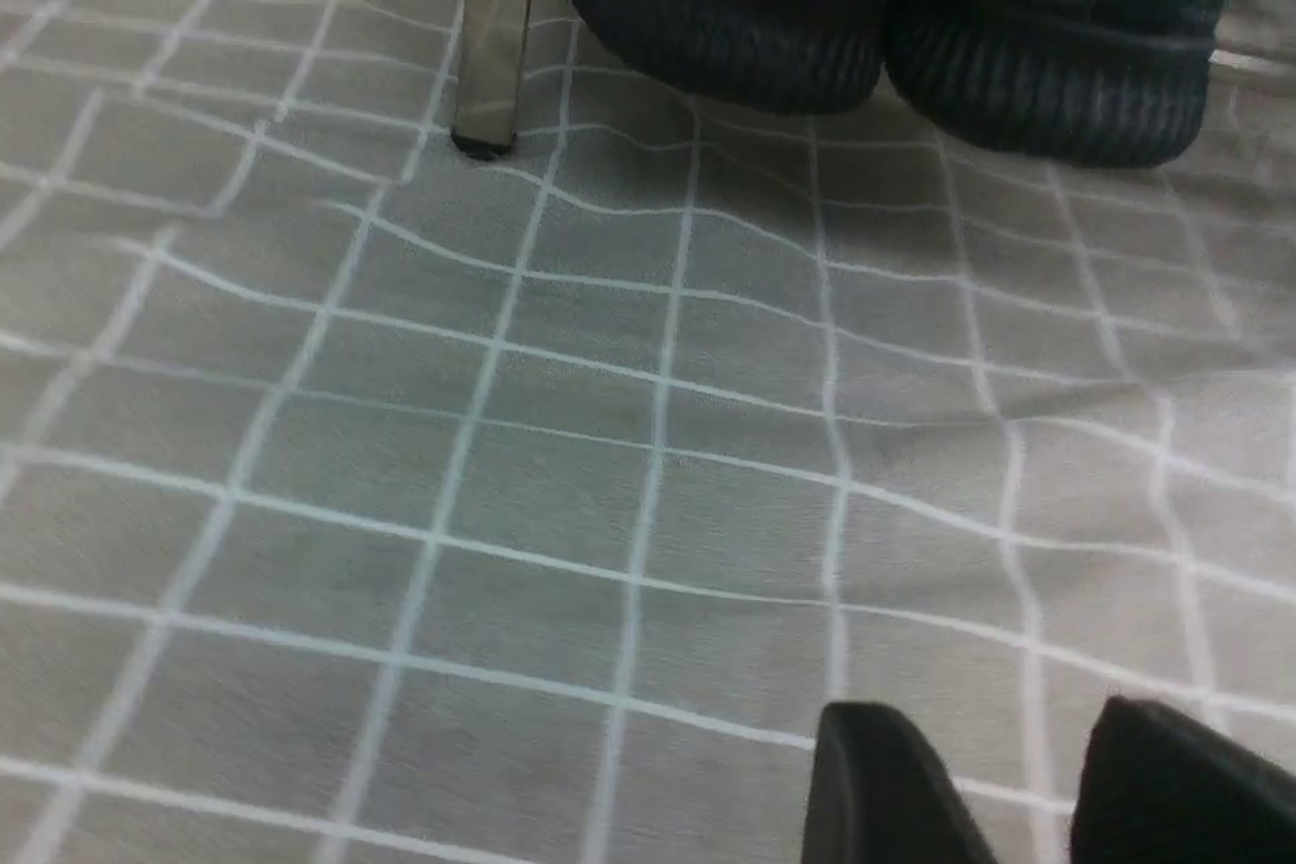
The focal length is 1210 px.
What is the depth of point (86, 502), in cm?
26.6
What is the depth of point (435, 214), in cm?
37.1
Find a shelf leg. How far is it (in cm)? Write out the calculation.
Location: (492, 81)
Edge pixels: (455, 75), (522, 81)
Size in pixels = sqrt((522 - 455)^2 + (81 - 75)^2) = 67 px
Real size ≈ 2.1 cm
Distance = focal length * real size / size in pixels = 1210 * 2.1 / 67 = 37.9 cm
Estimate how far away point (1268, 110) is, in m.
0.51
